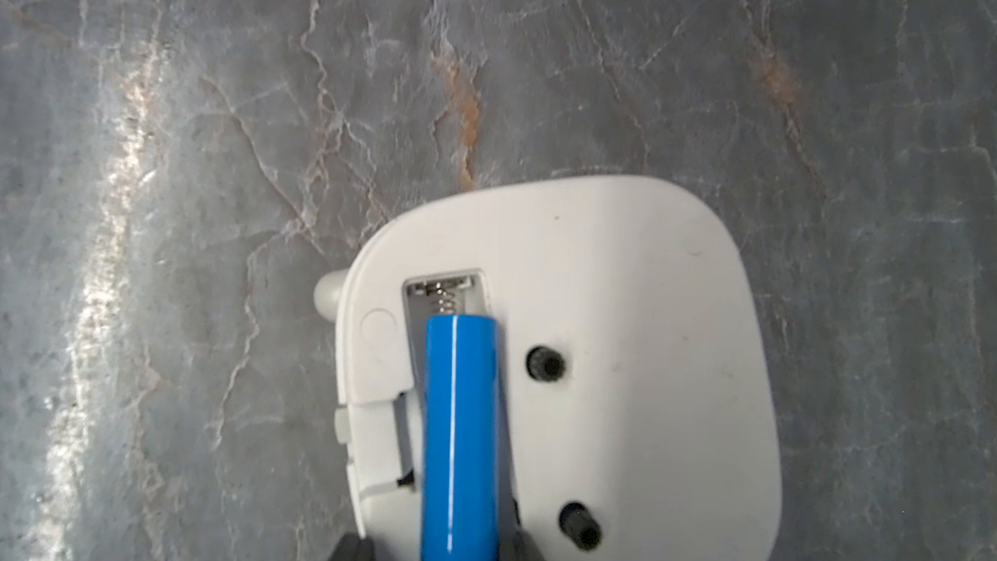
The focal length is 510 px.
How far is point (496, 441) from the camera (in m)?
0.087
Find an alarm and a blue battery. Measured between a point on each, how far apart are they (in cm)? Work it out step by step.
Alarm: at (643, 386), depth ≈ 9.3 cm
Blue battery: at (459, 465), depth ≈ 8.3 cm
Offset in the image plane ≈ 3.6 cm
Depth offset = 9.3 − 8.3 = 1.0 cm
Straight-line distance = √(offset in the image plane² + depth offset²) = √(3.6² + 1.0²) = 3.7 cm
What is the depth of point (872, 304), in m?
0.157
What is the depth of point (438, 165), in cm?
14.4
